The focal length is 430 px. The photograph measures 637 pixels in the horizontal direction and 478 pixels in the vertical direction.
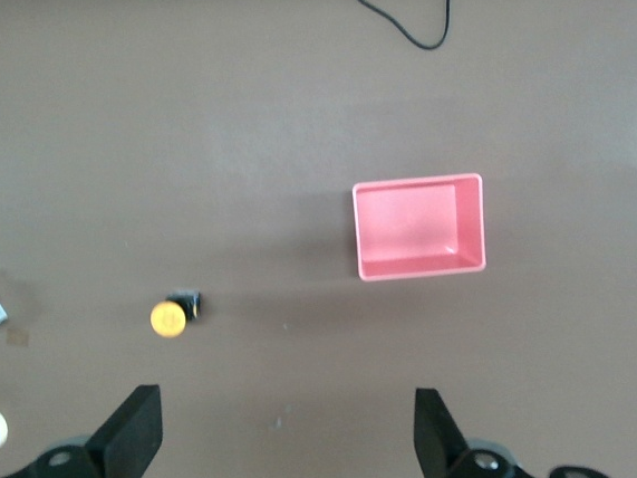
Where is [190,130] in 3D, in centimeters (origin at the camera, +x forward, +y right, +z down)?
(53.7, -15.9, -13.5)

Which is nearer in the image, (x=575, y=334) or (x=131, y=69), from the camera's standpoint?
(x=131, y=69)

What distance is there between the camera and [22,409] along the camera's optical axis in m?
0.578

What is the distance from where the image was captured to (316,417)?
0.581 m

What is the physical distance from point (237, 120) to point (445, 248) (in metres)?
0.309

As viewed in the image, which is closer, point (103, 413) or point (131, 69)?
point (131, 69)

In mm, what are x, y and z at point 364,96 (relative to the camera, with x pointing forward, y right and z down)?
(534, 57, -176)

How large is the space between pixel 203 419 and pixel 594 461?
0.542 m

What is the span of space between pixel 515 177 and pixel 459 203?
84 millimetres

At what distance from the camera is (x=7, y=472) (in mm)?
589

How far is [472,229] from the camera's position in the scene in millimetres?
508

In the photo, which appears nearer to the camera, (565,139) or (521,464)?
(565,139)

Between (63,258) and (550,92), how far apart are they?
0.654 metres

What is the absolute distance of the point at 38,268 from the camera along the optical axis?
556 millimetres

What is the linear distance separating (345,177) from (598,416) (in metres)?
0.476

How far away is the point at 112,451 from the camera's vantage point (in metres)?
0.114

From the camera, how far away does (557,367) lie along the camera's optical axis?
1.884ft

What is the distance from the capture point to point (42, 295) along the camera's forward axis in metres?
0.560

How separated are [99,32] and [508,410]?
71.6 centimetres

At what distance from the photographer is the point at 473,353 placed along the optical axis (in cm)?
57.2

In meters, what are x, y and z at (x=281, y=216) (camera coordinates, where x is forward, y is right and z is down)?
(0.550, -0.047, -0.029)
